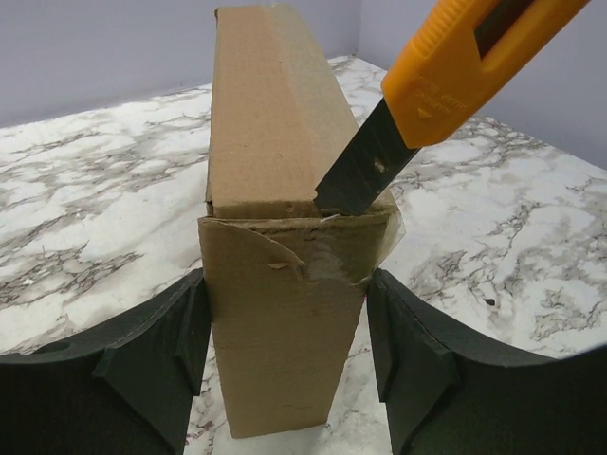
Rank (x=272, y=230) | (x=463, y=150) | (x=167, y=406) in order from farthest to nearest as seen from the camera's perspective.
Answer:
(x=463, y=150)
(x=272, y=230)
(x=167, y=406)

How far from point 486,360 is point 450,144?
51.5 cm

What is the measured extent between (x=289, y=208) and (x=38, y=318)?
274mm

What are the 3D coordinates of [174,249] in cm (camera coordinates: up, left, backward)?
(-1.7, 12.4, -34.7)

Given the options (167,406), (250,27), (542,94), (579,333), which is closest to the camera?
(167,406)

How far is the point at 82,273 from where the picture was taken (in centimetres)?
32.0

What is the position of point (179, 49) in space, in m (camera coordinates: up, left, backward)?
(0.290, 0.202, -0.586)

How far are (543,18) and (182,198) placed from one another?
38.1 cm

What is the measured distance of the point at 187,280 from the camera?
12.7cm

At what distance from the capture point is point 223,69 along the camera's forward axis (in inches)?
7.46

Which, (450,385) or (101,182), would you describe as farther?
(101,182)

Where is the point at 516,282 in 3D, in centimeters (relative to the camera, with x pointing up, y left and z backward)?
(-4.6, -19.4, -34.1)

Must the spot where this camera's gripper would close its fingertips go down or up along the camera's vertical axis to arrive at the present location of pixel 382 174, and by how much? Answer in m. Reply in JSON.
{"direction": "up", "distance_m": 0.035}

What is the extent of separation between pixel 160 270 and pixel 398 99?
29.4cm

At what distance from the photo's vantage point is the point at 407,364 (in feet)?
0.292

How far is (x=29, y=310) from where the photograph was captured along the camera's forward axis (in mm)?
291

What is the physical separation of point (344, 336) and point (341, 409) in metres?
0.112

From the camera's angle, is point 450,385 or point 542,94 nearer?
point 450,385

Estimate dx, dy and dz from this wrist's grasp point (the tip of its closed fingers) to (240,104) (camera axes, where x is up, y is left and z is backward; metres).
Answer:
(0.075, 0.022, -0.013)

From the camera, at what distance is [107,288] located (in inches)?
12.21

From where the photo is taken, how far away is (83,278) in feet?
1.038

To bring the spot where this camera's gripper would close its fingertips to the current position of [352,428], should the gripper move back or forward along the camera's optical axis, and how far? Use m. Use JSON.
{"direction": "forward", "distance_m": 0.091}

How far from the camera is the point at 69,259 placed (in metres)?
0.331

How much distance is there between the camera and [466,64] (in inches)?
2.91

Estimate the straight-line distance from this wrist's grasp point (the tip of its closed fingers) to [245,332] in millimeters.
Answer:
28

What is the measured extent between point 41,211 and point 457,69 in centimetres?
42.5
